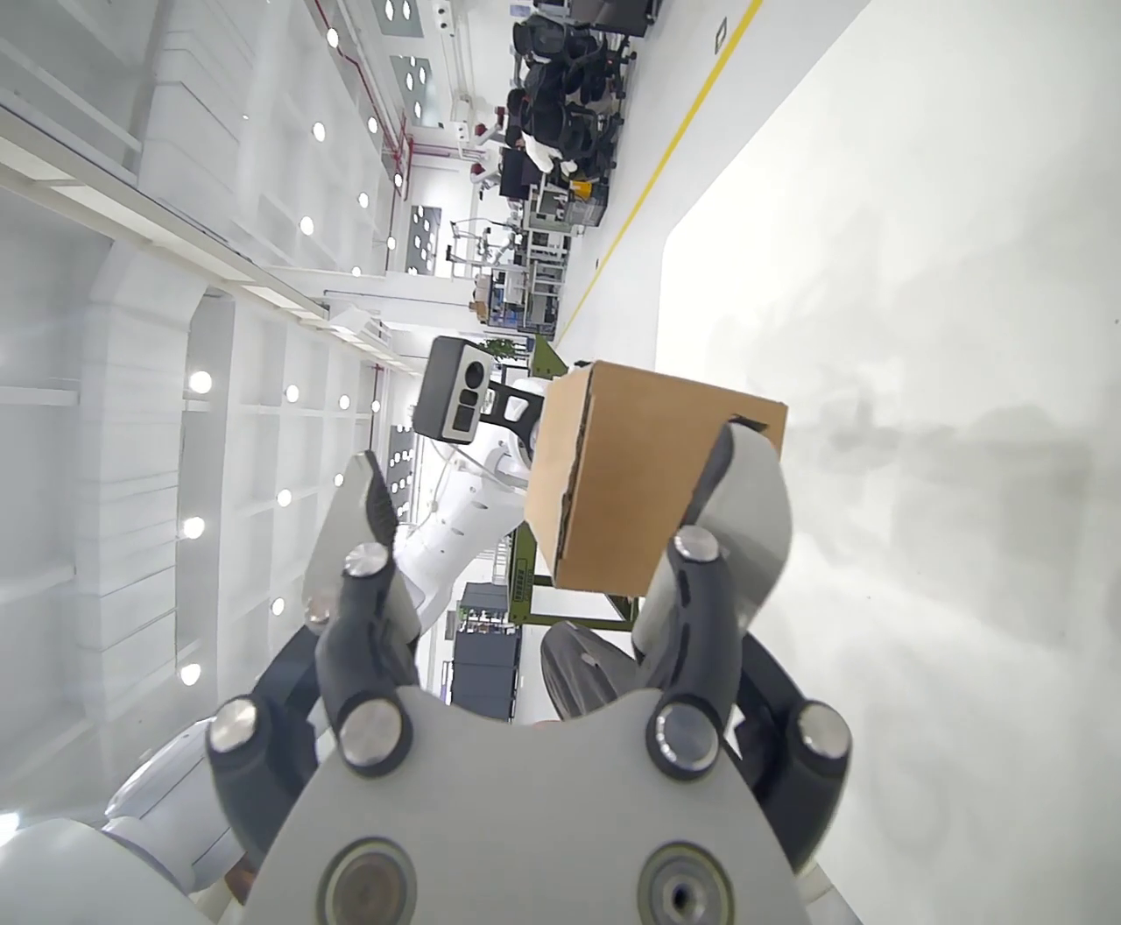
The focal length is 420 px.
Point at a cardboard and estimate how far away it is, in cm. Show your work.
Pixel: (624, 441)
Endpoints: (627, 595), (672, 377)
Apparent size = √((672 - 627)² + (595 - 377)²) = 223 px
Real size ≈ 8.4 cm
Distance from the camera = focal length × real size / apparent size = 420 × 8.4 / 223 = 15.8 cm
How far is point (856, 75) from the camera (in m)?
0.260
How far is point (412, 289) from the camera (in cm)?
456.8
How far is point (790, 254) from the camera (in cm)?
33.6
